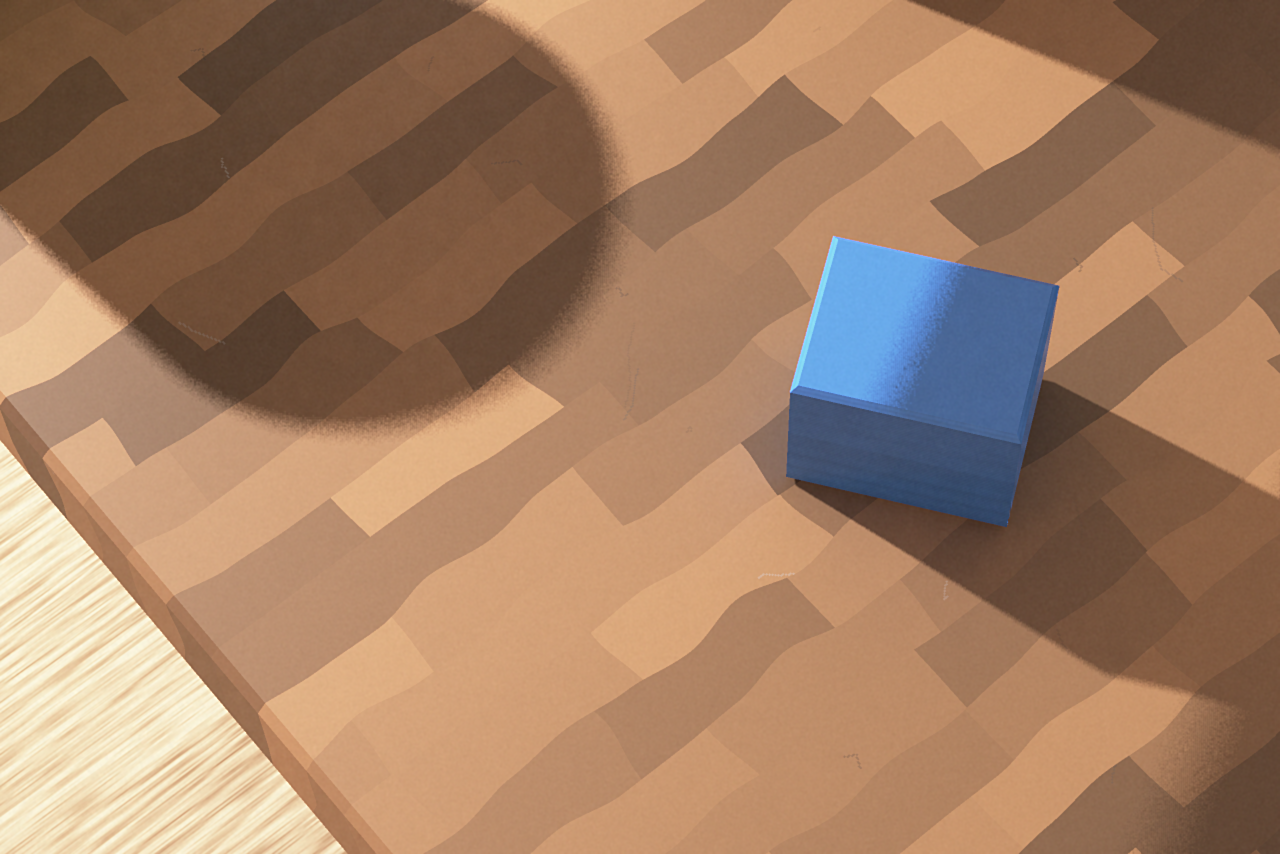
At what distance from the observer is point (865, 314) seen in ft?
2.13

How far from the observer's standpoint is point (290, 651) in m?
0.66

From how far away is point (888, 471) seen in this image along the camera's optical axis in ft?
2.17

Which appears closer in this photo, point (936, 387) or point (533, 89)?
point (936, 387)

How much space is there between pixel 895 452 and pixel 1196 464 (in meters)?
0.06

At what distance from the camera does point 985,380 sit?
643 mm

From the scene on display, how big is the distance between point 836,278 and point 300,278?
114 millimetres

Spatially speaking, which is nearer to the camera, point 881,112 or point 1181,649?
point 1181,649

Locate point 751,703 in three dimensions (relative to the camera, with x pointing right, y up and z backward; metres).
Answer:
(0.021, -0.052, -0.654)

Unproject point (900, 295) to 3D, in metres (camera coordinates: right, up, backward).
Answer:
(0.049, 0.024, -0.651)

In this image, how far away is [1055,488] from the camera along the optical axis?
67.4 cm

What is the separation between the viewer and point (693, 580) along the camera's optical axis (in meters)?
0.67

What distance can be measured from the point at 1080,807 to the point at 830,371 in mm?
92

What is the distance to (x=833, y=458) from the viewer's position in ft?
2.17

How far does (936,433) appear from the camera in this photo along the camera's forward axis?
25.30 inches

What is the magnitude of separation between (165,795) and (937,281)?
0.72 metres

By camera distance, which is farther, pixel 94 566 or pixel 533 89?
pixel 94 566
